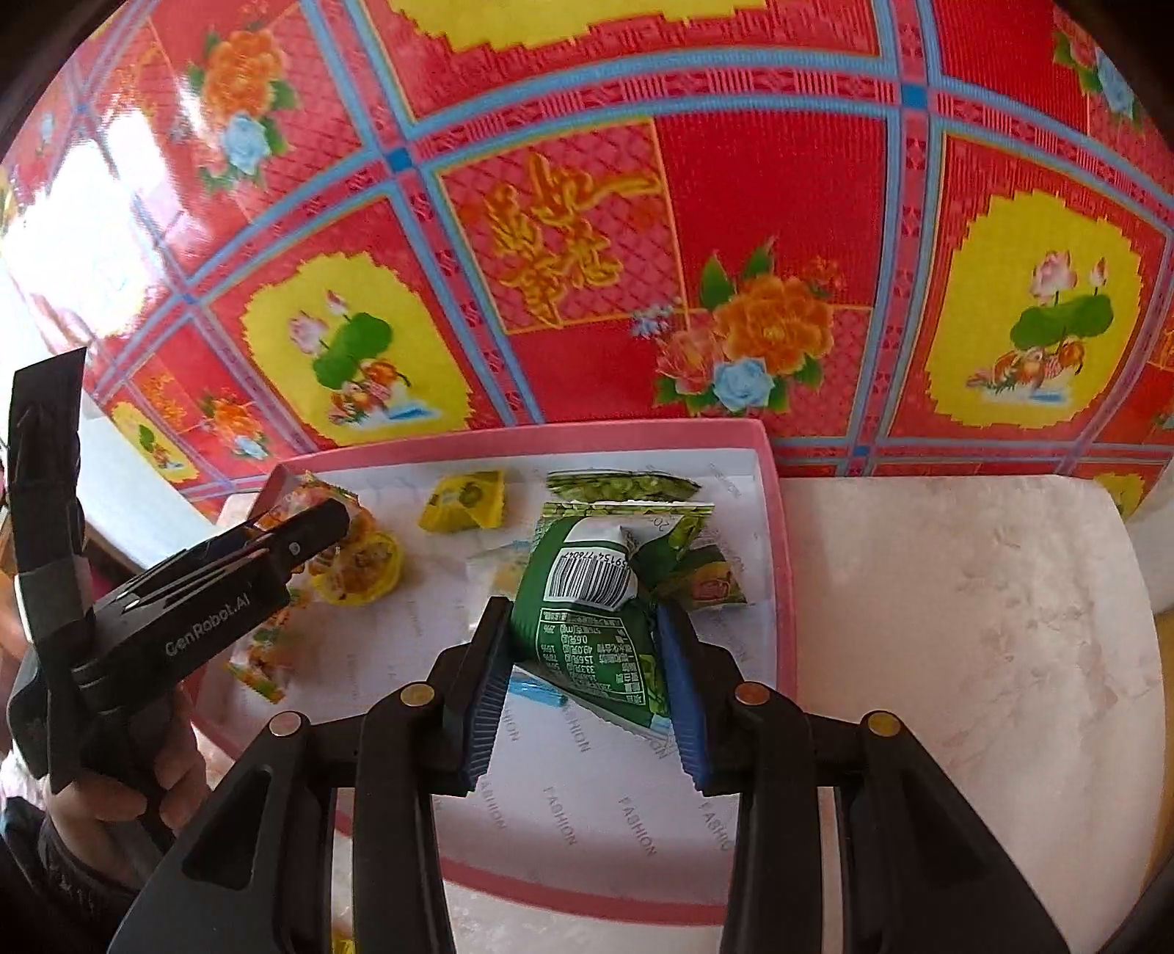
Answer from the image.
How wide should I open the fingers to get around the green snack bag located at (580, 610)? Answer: About 34 mm
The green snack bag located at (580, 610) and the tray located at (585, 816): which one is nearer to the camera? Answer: The green snack bag
